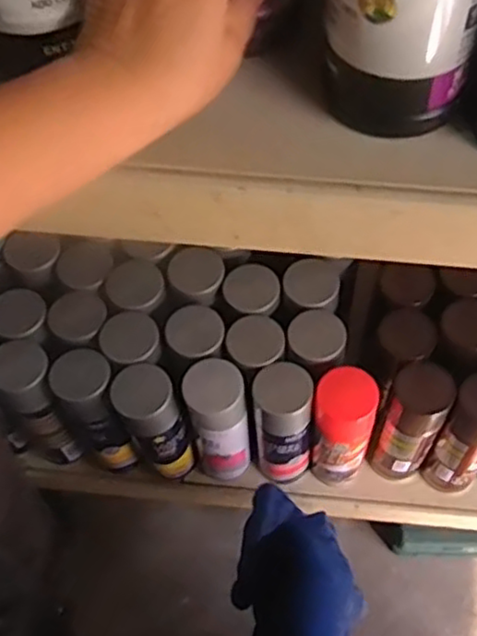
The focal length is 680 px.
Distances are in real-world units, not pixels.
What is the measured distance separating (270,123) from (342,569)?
11.78 inches

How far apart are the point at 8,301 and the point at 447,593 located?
2.229 feet

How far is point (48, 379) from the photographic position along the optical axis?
0.711 m

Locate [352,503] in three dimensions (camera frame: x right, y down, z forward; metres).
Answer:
(0.141, 0.229, 0.807)

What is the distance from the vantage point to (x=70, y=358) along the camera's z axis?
72.0 cm

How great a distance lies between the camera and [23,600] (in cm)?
55.6

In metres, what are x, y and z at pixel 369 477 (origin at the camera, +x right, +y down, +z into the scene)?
(0.162, 0.198, 0.811)

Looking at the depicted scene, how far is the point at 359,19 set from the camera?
0.338m

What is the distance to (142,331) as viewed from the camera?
0.727 m

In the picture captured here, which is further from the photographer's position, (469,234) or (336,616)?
(336,616)

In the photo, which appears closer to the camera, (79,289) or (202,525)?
(79,289)

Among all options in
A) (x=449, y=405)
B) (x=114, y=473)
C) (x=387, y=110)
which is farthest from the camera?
(x=114, y=473)

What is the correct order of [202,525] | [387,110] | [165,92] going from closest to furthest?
[165,92], [387,110], [202,525]

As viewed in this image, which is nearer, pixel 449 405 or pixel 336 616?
pixel 336 616

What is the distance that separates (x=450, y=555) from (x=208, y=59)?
2.477ft

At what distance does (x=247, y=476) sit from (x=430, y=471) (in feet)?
0.739

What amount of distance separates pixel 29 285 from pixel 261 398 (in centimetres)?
29.9

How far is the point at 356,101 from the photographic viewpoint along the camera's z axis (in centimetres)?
38.0

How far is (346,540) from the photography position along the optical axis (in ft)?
2.974

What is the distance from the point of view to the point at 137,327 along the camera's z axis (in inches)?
28.71

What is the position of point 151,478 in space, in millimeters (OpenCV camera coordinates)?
(-110, 205, 851)

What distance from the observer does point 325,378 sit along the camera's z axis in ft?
2.243

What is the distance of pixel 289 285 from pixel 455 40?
422mm
